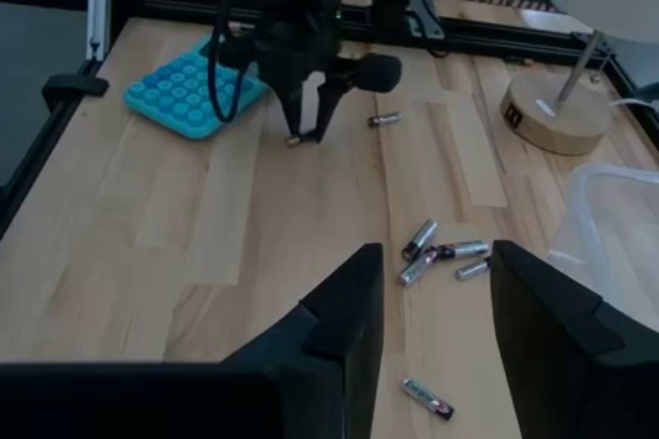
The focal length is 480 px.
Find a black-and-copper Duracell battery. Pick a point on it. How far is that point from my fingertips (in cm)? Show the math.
Where the fingertips would meet: at (430, 259), depth ≈ 10.9 cm
Black-and-copper Duracell battery: at (415, 388), depth ≈ 36.5 cm
Ahead = object depth - fingertip depth = 36.5 - 10.9 = 25.6 cm
Right of the fingertips ≈ 1.4 cm
Down from the fingertips ≈ 14.3 cm
Distance = sqrt(ahead^2 + right^2 + down^2) = sqrt(25.6^2 + 1.4^2 + 14.3^2) = 29.4 cm
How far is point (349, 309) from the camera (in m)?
0.072
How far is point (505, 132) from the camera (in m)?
0.616
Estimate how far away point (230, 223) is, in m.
0.442
